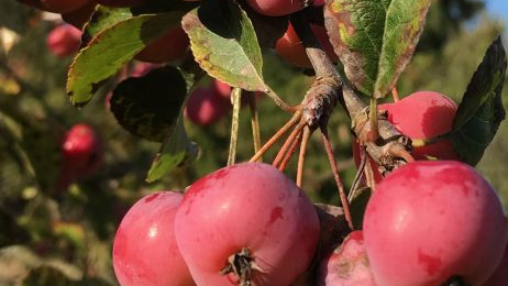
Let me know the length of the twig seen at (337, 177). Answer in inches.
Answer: Roughly 0.9 inches
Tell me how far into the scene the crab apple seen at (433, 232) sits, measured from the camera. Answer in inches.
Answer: Roughly 7.6 inches
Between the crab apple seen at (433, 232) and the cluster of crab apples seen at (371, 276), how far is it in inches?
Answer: Roughly 0.7 inches
